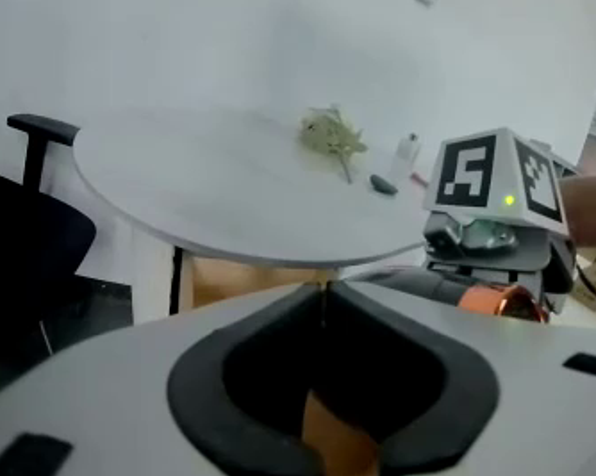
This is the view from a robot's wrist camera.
Question: which is nearer, pixel (236,138) or the small green sprig at (334,136)
Tell me briefly. Answer 'None' if you can't see it.
Answer: Pixel (236,138) is nearer.

Question: When you look at this photo, can you tell me which of the two, pixel (304,291) or pixel (106,254), is positioned farther away from the camera that took it? Tell me briefly.
Answer: Probably pixel (106,254).

Question: Is there a round white table in view?
Answer: Yes.

